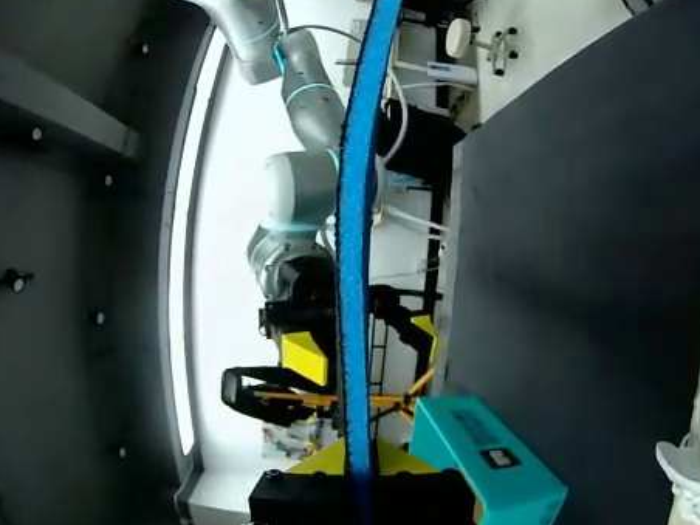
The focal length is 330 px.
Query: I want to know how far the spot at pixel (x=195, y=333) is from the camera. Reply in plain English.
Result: The spot at pixel (x=195, y=333) appears at a camera distance of 306 centimetres.
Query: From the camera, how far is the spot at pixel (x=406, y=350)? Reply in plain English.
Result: Looking through the camera, the spot at pixel (x=406, y=350) is about 316 centimetres away.
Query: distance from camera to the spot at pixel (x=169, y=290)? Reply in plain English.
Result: From where the picture was taken, the spot at pixel (x=169, y=290) is about 265 centimetres away.
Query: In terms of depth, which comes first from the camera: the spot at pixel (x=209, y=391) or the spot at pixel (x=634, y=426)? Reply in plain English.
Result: In this photo, of the spot at pixel (x=209, y=391) and the spot at pixel (x=634, y=426), the one closer to the camera is the spot at pixel (x=634, y=426).
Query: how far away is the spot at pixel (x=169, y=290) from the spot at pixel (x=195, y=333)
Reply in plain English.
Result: Measured point to point, the spot at pixel (x=195, y=333) and the spot at pixel (x=169, y=290) are 64 centimetres apart.
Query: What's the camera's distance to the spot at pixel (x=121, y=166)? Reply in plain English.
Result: Seen from the camera, the spot at pixel (x=121, y=166) lies at a depth of 252 centimetres.
